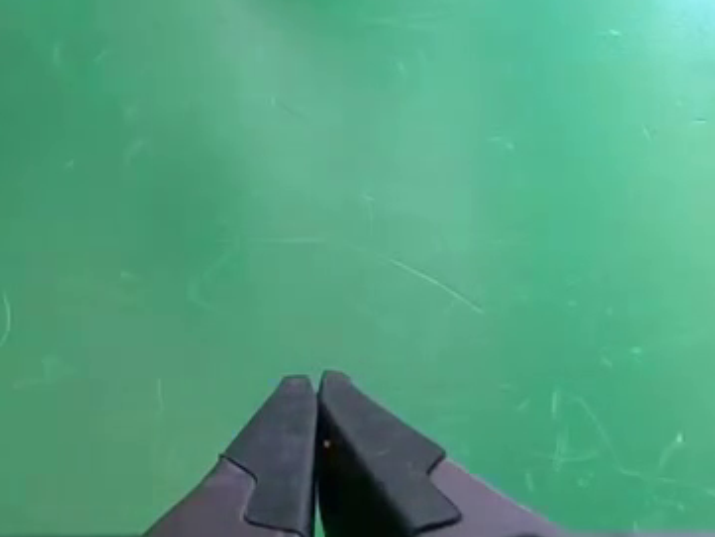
1. Can you tell if the point at (274, 446) is closer to the camera than the point at (622, 506)?
Yep
2. Can you tell if the point at (412, 8) is closer to the camera than the point at (397, 272)?
Nope
3. Can you tell if the point at (18, 143) is closer to the camera than the point at (12, 421)?
Nope
